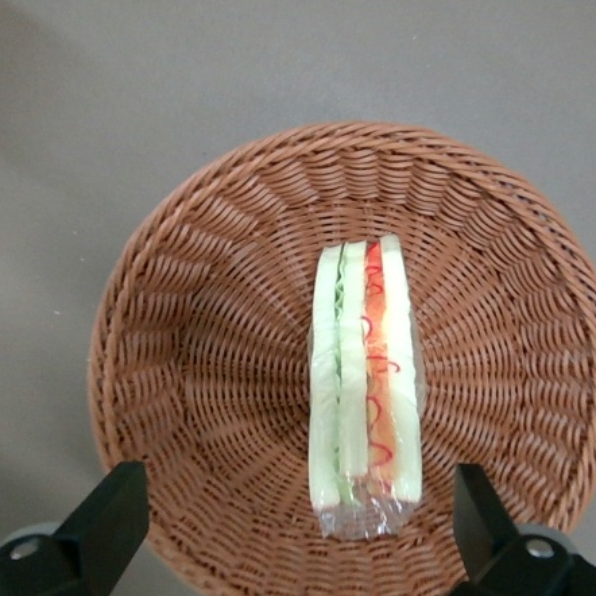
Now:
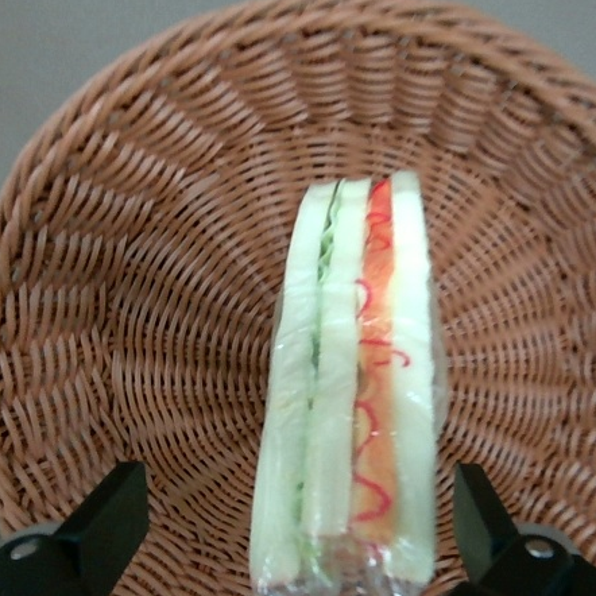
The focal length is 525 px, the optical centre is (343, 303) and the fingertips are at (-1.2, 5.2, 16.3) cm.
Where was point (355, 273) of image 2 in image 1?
[360, 311]
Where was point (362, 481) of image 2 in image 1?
[374, 444]
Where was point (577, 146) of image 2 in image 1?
[506, 212]
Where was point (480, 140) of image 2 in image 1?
[442, 207]
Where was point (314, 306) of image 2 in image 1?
[335, 336]
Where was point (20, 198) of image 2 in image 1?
[129, 275]
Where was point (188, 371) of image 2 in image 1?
[242, 386]
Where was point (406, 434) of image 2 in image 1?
[400, 414]
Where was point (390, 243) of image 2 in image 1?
[382, 289]
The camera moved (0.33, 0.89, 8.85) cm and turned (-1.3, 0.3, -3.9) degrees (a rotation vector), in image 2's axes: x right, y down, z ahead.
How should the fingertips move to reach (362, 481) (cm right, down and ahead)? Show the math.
Match in image 1: (374, 444)
Lens distortion: small
Corrected for the turn = (374, 444) rotated by (1.3, -0.3, 3.9) degrees = (362, 433)
Disparity in y = 433 - 481 = -48 px
Pixels from centre = 433 - 303 = 130 px
Depth = (focal length * move down - pixels from centre * move ahead) / disparity = (525 * 0.89 - 130 * 8.85) / (-48) = (467.25 - 1150.5) / (-48) = -683.25 / (-48) = 14.2 cm
Right of the camera = (x - centre x) * depth / focal length = (362 - 343) * 14.2 / 525 = 0.5 cm
Down from the camera = (y - centre y) * depth / focal length = (481 - 303) * 14.2 / 525 = 4.8 cm
Offset = (right, down, depth) - fingertips = (0.5, 4.8, 14.2) - (-1.2, 5.2, 16.3) = (1.7, -0.4, -2.1) cm
If I closed now, would that point be between the fingertips? yes
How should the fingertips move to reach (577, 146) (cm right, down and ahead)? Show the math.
Match in image 1: (506, 212)
Lens distortion: small
Corrected for the turn = (506, 212) rotated by (1.3, -0.3, 3.9) degrees = (510, 211)
Disparity in x = 510 - 577 = -67 px
Pixels from centre = 510 - 343 = 167 px
Depth = (focal length * move right - pixels from centre * move ahead) / disparity = (525 * 0.33 - 167 * 8.85) / (-67) = (173.25 - 1477.95) / (-67) = -1304.7 / (-67) = 19.5 cm
Right of the camera = (x - centre x) * depth / focal length = (577 - 343) * 19.5 / 525 = 8.7 cm
Down from the camera = (y - centre y) * depth / focal length = (146 - 303) * 19.5 / 525 = -5.8 cm
Offset = (right, down, depth) - fingertips = (8.7, -5.8, 19.5) - (-1.2, 5.2, 16.3) = (9.9, -11.0, 3.2) cm
If I closed now, would that point be between the fingertips? no
